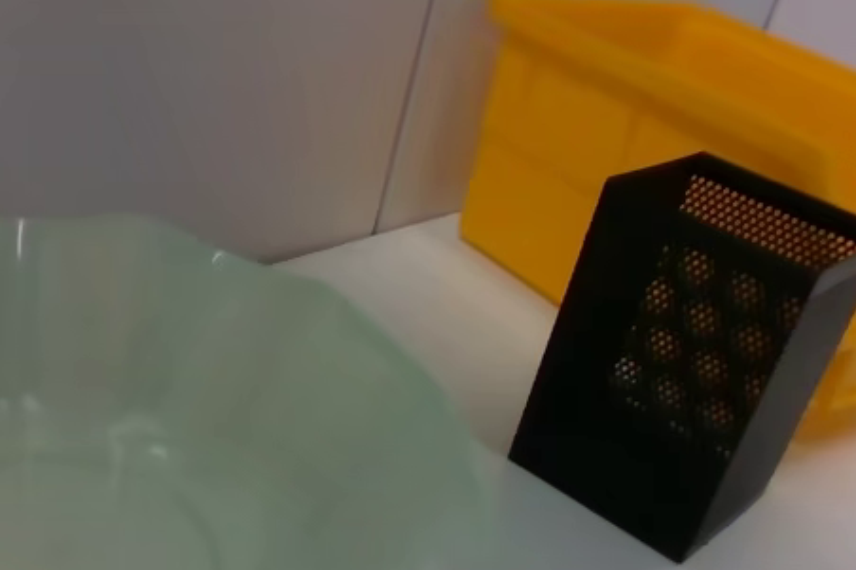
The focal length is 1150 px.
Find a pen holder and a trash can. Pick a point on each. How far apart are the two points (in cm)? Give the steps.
Pen holder: at (686, 375), depth ≈ 36.5 cm
Trash can: at (629, 150), depth ≈ 47.5 cm
Gap in the image plane ≈ 9.5 cm
Depth gap = 47.5 − 36.5 = 11.0 cm
Total distance = √(gap in the image plane² + depth gap²) = √(9.5² + 11.0²) = 14.5 cm
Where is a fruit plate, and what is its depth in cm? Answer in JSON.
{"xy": [383, 375], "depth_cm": 35.2}
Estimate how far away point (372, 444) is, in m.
0.350
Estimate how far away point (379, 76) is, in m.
0.506
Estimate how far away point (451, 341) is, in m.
0.483
